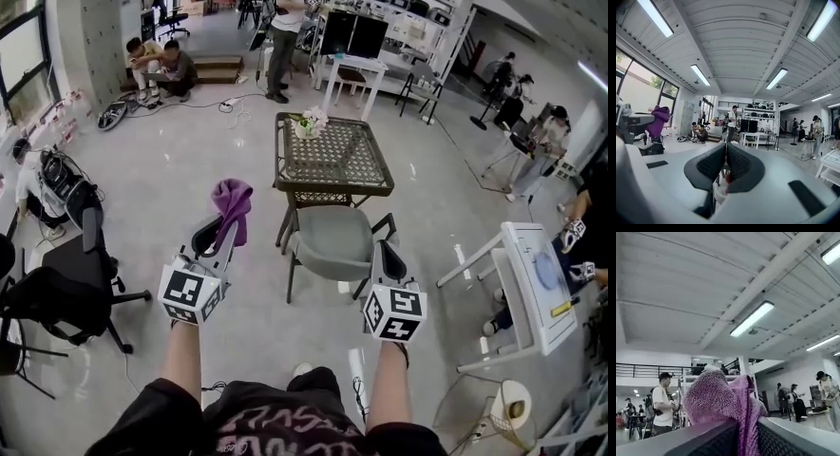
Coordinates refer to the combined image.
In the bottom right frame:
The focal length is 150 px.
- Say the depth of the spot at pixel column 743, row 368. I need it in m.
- 4.376 m
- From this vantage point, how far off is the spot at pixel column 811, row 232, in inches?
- 50.7 in
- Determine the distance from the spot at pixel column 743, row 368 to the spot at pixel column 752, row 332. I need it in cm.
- 165.0 cm
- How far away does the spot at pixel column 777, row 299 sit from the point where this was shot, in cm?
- 266.7 cm
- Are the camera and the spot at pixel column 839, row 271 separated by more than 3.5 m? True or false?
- false
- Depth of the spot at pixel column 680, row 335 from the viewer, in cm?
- 365.5 cm
